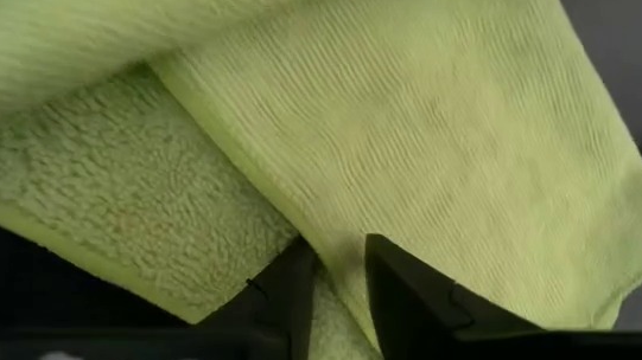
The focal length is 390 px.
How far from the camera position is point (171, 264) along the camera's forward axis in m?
0.09

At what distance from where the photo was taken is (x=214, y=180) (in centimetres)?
9.5

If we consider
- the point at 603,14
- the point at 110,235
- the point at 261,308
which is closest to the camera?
the point at 261,308

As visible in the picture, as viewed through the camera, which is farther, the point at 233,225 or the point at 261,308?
the point at 233,225

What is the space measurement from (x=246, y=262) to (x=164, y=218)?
0.03m

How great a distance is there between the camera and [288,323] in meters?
0.06

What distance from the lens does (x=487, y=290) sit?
0.15 metres

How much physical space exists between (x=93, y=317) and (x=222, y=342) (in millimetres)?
74

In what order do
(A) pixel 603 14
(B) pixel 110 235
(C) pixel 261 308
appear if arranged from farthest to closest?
(A) pixel 603 14, (B) pixel 110 235, (C) pixel 261 308

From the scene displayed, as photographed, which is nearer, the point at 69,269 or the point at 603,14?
the point at 69,269

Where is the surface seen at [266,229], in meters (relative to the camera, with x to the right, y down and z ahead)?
(-0.015, 0.013, 0.103)

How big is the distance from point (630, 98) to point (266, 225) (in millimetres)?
217

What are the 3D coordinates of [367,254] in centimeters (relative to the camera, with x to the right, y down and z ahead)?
(1.2, 1.9, 10.1)

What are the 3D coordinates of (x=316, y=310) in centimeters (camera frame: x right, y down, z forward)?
(-0.1, 3.8, 11.1)

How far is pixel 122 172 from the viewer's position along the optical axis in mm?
85

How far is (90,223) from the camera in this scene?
3.24 inches

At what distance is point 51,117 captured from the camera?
0.256ft

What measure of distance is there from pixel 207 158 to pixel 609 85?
21.0 centimetres

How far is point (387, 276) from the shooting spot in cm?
8.4

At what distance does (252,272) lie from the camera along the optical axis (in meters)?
0.10
